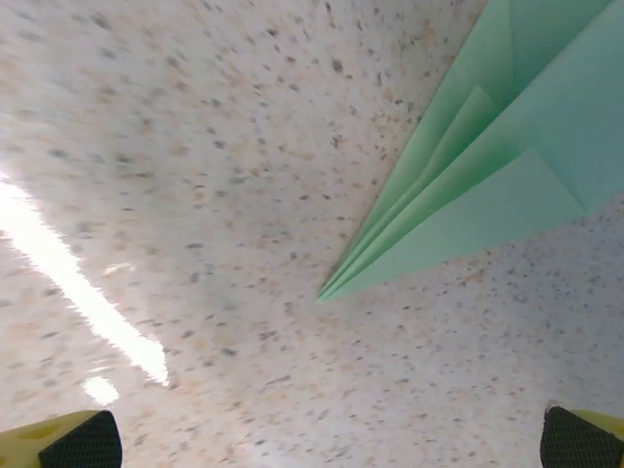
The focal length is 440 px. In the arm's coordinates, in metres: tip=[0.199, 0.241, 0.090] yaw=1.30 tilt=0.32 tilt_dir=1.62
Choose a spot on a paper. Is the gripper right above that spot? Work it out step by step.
Paper: at (557, 103)
Spot straight below the gripper: (264, 288)
Error right in the picture: about 0.095 m
Error up in the picture: about 0.065 m
Picture right, in the arm's axes = (cos(yaw), sin(yaw)) = (cos(1.30), sin(1.30)) = (0.267, 0.964)
Picture up, in the arm's axes = (-sin(yaw), cos(yaw)) = (-0.964, 0.267)
Move = error right * picture right + error up * picture up = 0.095 * (0.267, 0.964) + 0.065 * (-0.964, 0.267) = (-0.037, 0.109) m
Goal = tip + move = (0.199, 0.241) + (-0.037, 0.109) = (0.162, 0.350) m
Distance to move = sqrt((-0.037)^2 + 0.109^2) = 0.115 m
Lined up (within 0.02 m)? 0.115 >= 0.02, so no
